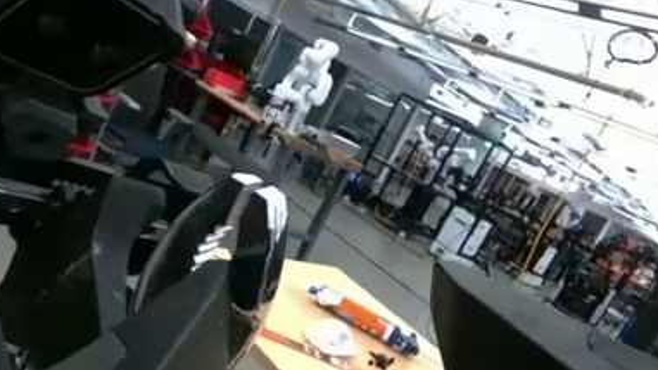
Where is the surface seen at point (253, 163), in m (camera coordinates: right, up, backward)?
(-0.493, 0.138, -3.541)

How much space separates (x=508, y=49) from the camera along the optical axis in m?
5.06

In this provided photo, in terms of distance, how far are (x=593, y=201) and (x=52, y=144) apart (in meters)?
5.42

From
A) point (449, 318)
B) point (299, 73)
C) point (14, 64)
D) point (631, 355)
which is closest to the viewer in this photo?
point (631, 355)

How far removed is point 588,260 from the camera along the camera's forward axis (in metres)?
5.03

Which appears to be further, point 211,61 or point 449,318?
point 211,61

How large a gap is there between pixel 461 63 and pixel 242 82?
2.22 meters

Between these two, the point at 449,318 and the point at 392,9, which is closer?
the point at 449,318

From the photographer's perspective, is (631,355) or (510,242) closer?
(631,355)

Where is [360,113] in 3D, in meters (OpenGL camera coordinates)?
(0.286, 0.694, -5.462)

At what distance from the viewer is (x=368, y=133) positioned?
546.6 cm

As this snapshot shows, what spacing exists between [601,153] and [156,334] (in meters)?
5.42

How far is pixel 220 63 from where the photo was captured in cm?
429.0

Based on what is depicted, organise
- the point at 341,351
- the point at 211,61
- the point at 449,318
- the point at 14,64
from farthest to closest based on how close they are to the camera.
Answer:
the point at 211,61
the point at 341,351
the point at 14,64
the point at 449,318

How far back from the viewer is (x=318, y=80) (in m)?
3.25

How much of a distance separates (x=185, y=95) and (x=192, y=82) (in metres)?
0.11

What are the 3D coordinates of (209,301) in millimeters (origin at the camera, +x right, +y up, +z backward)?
(-18, -18, -84)

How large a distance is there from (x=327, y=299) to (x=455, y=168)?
13.394 ft

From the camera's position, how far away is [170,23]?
6.41 inches

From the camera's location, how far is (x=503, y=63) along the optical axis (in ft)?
16.73

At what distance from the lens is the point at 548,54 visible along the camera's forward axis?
4966 millimetres

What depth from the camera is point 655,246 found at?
491.2 cm

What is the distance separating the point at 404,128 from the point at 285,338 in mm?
4414
